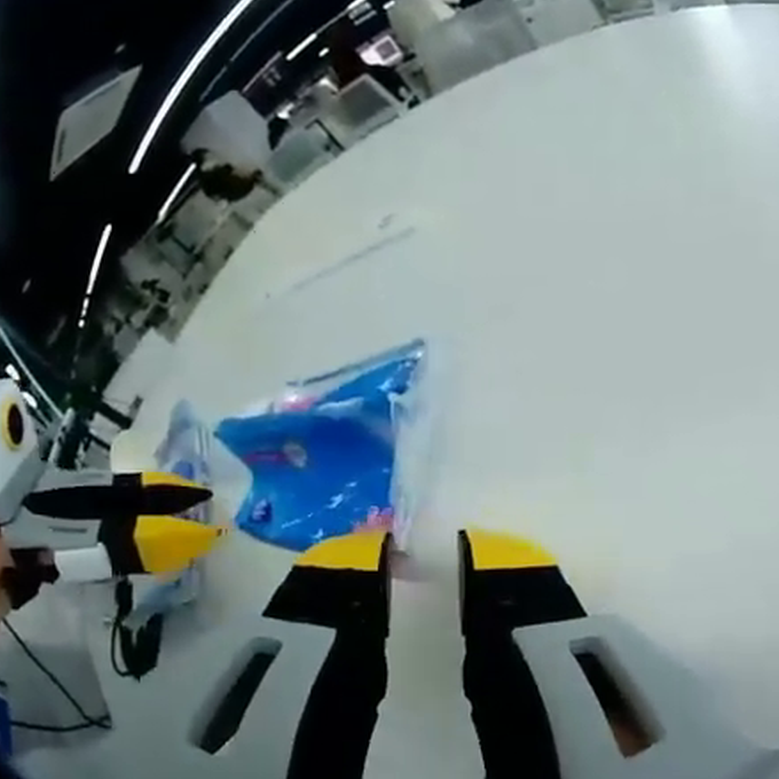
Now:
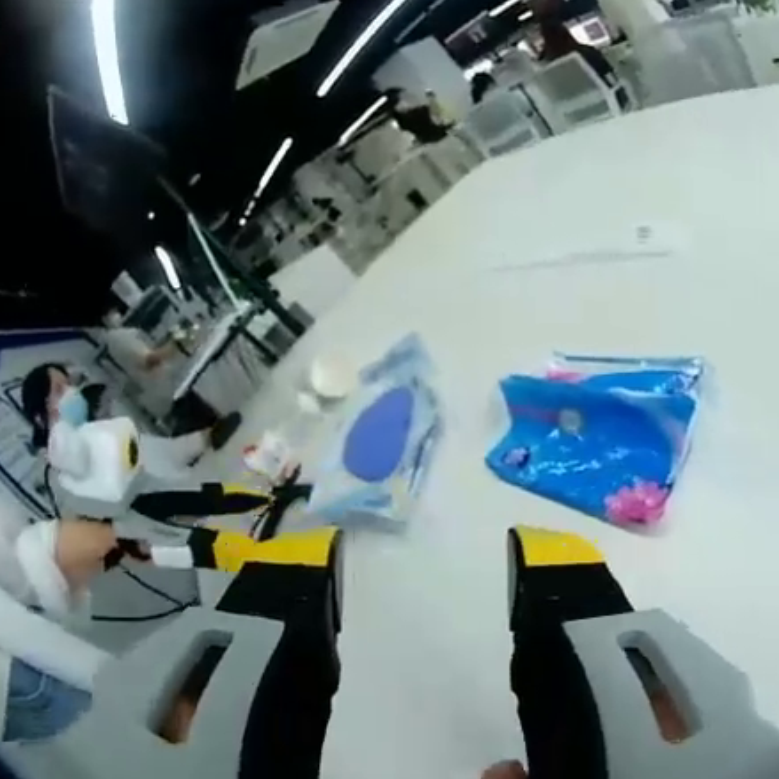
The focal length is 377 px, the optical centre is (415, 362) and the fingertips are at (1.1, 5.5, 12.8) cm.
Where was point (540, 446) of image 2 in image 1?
[277, 493]
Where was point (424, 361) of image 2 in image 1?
[196, 427]
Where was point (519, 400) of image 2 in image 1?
[245, 446]
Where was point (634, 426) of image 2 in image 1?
[357, 443]
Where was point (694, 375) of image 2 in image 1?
[416, 358]
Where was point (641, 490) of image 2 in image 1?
[377, 519]
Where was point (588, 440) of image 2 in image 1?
[319, 474]
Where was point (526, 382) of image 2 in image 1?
[238, 425]
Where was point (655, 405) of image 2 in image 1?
[359, 410]
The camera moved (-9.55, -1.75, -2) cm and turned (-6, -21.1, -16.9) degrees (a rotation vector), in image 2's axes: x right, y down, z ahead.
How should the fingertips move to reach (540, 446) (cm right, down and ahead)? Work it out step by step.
In image 1: (277, 493)
Lens distortion: too large to triangulate
Depth by eye ≈ 22.7 cm
Right of the camera ≈ 8.0 cm
Down from the camera ≈ 5.3 cm
From the fingertips = (right, down, depth) − fingertips = (8.0, 5.3, 22.7) − (1.1, 5.5, 12.8) = (6.9, -0.2, 9.9) cm
Between the fingers? no
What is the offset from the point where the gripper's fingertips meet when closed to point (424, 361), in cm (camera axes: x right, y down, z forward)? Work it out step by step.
In image 1: (196, 427)
Lens distortion: too large to triangulate
Depth by eye ≈ 38.6 cm
Right of the camera = (x − centre x) × depth / focal length = (424 − 415) × 38.6 / 377 = 0.9 cm
Down from the camera = (y − centre y) × depth / focal length = (361 − 362) × 38.6 / 377 = -0.1 cm
From the fingertips = (right, down, depth) − fingertips = (0.9, -0.1, 38.6) − (1.1, 5.5, 12.8) = (-0.2, -5.6, 25.8) cm
Between the fingers? no
